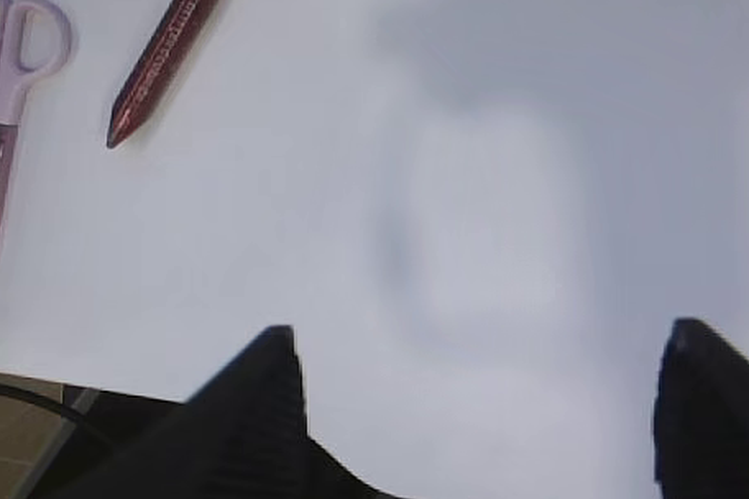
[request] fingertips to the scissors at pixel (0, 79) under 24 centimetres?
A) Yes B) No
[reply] B
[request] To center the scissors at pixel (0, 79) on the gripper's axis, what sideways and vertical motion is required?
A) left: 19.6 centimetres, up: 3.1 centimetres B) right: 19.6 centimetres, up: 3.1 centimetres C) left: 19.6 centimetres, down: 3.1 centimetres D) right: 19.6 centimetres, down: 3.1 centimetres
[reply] C
